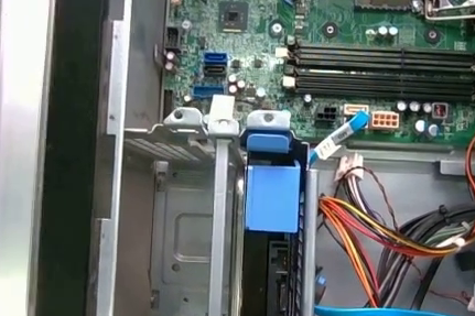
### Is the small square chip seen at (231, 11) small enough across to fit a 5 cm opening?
yes

